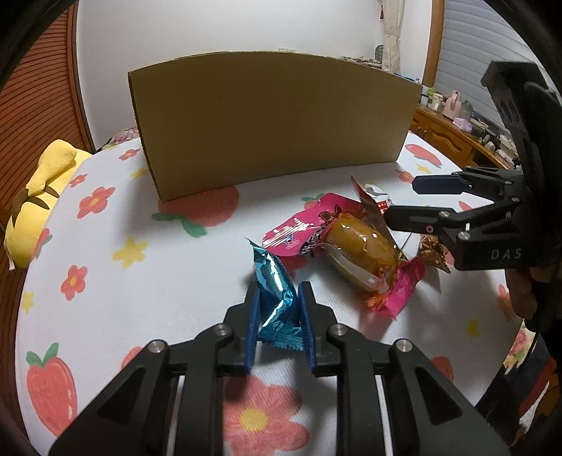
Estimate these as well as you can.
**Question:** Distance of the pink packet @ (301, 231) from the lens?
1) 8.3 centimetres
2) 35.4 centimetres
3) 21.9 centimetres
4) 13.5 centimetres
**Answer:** 4) 13.5 centimetres

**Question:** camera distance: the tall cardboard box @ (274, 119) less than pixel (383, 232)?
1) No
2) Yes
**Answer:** 1) No

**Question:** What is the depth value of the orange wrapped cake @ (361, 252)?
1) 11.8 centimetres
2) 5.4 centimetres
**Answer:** 1) 11.8 centimetres

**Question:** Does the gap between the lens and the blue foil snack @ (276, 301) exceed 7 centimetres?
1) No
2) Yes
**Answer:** 2) Yes

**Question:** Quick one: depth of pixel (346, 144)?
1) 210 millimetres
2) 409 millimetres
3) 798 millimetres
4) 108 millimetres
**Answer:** 1) 210 millimetres

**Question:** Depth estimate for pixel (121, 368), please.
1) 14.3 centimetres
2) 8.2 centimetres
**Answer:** 2) 8.2 centimetres

